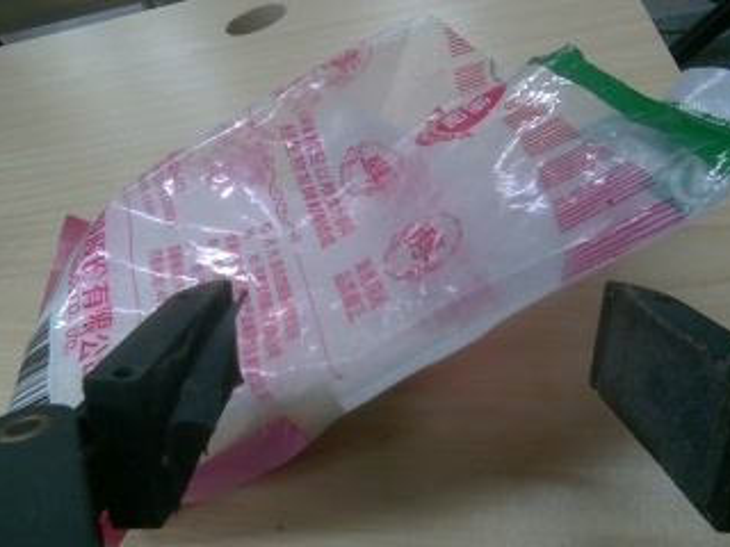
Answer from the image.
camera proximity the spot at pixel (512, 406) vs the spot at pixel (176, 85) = the spot at pixel (512, 406)
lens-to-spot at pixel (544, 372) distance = 14 cm
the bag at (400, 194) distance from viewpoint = 13 cm
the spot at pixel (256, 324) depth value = 11 cm
